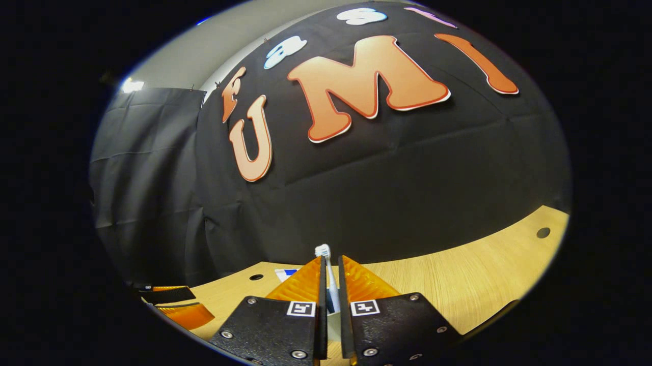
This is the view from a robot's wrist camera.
Camera distance of pixel <358, 274> in mm?
Answer:
107 millimetres
Of pixel <315, 135> and pixel <412, 232>, is the latter farther from the camera?
Answer:
No
Farther one, pixel <443, 272> or pixel <241, 295>?
Answer:
Pixel <241, 295>
What is the distance between the camera and pixel <356, 266> in mm?
Answer:
120 millimetres
I need to know: is pixel <412, 100> over 200 millimetres from the camera?
Answer:
Yes
